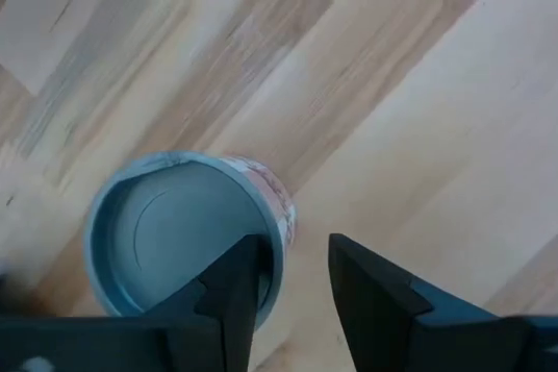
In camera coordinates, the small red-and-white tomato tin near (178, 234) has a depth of 105 mm.
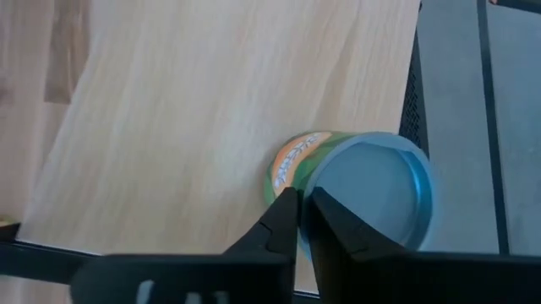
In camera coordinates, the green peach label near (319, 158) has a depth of 108 mm.
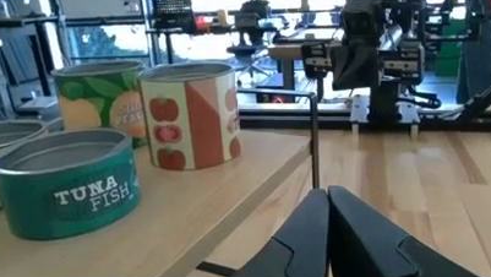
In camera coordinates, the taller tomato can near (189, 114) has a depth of 236 mm.
